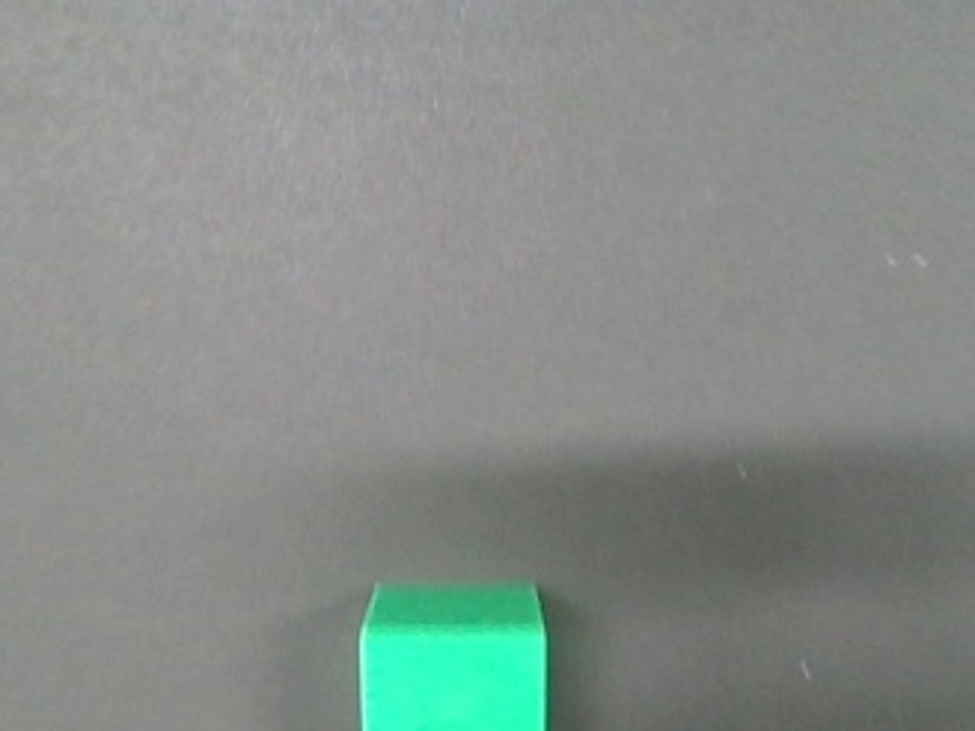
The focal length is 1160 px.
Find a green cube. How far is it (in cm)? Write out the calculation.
Pixel: (450, 655)
Edge pixels: (361, 696), (545, 696)
Size in pixels = 545 - 361 = 184 px
Actual size ≈ 3.3 cm
Distance = focal length · actual size / size in pixels = 1160 · 3.3 / 184 = 20.8 cm
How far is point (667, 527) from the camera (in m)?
0.241
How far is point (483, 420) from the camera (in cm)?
23.7
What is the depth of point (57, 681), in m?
0.248
